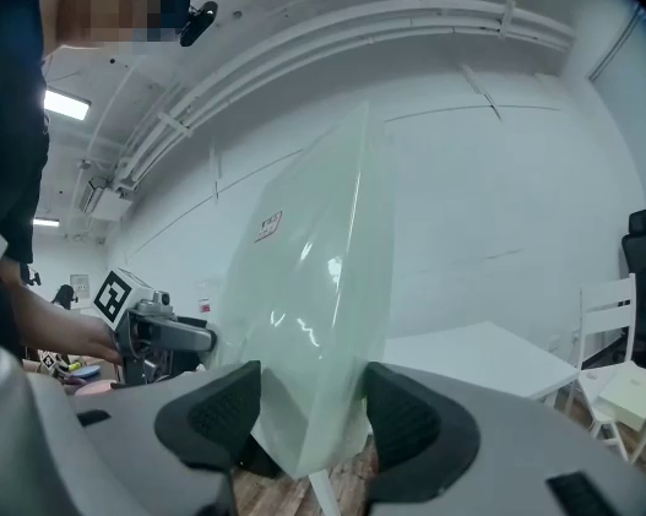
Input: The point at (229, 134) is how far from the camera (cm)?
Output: 166.2 cm
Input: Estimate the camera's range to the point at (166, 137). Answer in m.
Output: 1.372 m
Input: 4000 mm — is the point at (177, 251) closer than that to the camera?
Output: yes
